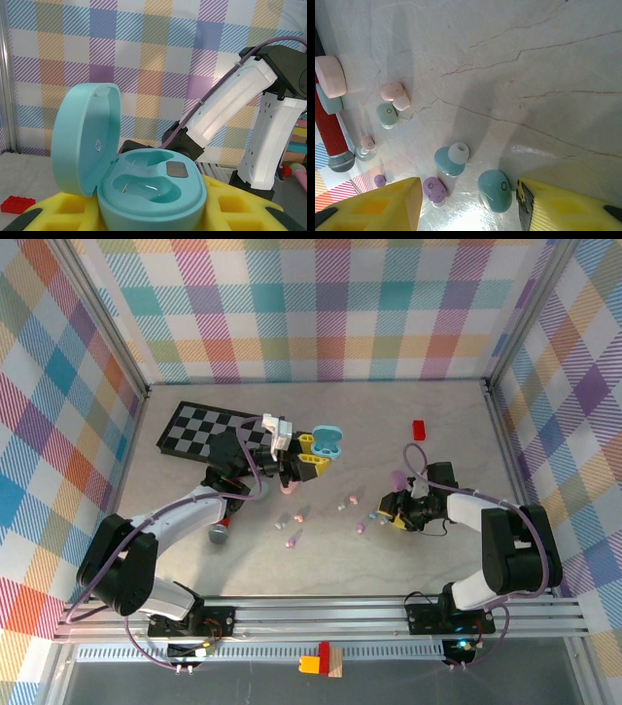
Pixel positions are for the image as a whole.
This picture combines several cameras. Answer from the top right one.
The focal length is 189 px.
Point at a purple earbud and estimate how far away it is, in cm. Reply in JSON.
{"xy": [434, 189], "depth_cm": 14.6}
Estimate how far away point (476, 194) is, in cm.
12.3
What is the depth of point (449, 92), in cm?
10.7
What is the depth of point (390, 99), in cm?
14.0
